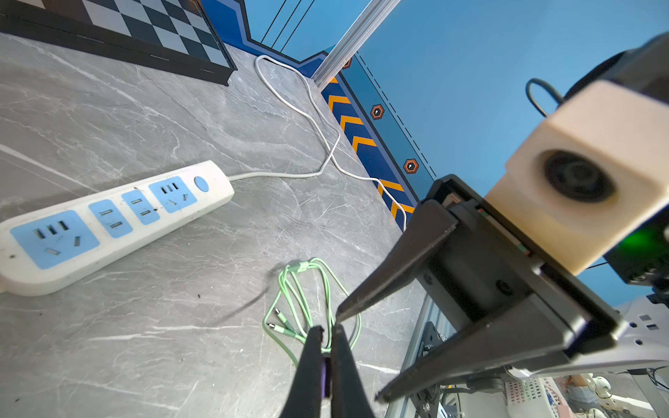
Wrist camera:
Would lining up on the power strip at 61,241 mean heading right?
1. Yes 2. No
2. No
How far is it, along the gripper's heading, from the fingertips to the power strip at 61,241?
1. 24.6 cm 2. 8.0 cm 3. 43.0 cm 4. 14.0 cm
2. 8.0 cm
